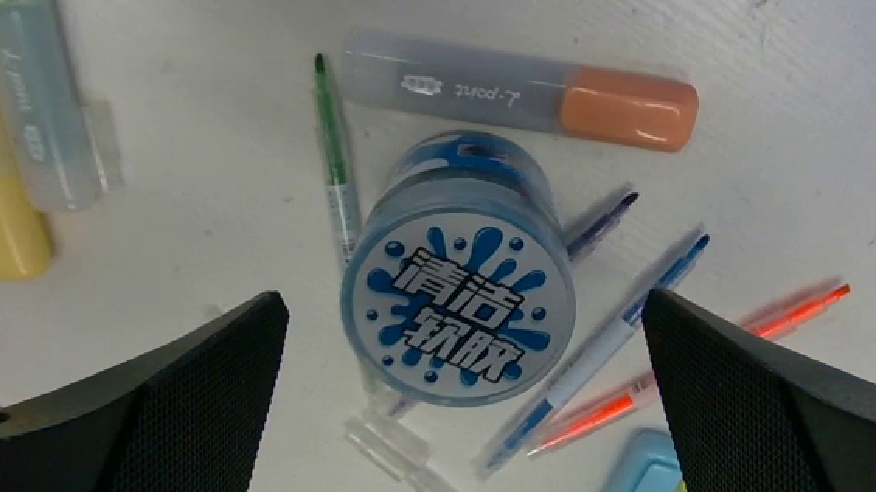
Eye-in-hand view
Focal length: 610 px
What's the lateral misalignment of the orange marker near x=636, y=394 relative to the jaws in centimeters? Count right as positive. 7.2
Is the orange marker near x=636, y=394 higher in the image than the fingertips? no
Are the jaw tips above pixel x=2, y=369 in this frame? yes
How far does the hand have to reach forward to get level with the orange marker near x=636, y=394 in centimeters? 2.7
